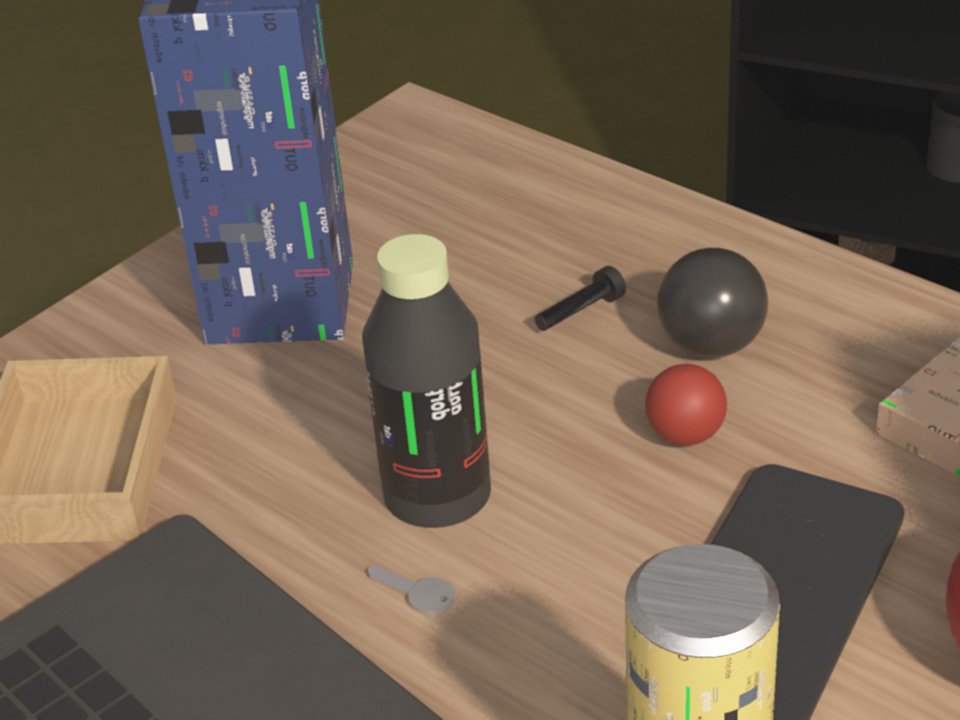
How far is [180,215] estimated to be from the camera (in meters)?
0.91

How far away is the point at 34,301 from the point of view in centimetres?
236.2

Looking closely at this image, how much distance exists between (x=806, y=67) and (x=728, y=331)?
107.7cm

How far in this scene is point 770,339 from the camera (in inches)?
36.75

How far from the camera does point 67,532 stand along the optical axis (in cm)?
84.3

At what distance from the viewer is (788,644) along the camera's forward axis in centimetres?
75.8

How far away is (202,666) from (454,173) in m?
0.41

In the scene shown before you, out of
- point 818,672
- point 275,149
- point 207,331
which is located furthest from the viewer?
point 207,331

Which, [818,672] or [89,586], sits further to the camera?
[89,586]

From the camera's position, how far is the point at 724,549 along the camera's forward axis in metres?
0.63

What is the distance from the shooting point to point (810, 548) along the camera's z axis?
0.80 metres

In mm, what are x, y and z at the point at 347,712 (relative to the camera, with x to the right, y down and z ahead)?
(-55, 146, 739)

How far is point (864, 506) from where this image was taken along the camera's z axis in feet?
2.69

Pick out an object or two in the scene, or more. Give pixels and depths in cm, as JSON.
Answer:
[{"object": "bottle", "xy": [426, 389], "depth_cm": 78.6}, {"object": "bolt", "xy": [600, 288], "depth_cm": 95.6}]

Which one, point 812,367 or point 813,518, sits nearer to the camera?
point 813,518

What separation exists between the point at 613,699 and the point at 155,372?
0.981 ft

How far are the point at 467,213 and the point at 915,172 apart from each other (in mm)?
1172

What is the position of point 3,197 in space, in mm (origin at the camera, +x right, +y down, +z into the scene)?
(-687, -234, 2567)
